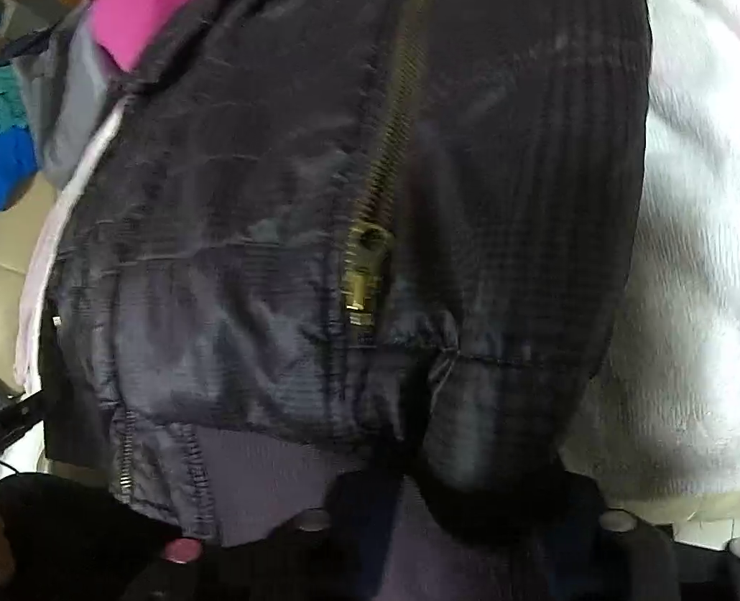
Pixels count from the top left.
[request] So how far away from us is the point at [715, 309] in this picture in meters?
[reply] 0.087 m
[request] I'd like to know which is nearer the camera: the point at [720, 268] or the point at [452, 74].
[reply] the point at [720, 268]
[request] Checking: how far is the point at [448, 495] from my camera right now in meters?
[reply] 0.091 m
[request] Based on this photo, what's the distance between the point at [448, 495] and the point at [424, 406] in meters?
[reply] 0.022 m
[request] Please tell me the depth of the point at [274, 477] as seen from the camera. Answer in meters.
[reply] 0.139 m
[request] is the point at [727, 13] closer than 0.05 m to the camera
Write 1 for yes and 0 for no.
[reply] 0
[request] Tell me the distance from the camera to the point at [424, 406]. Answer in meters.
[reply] 0.103 m
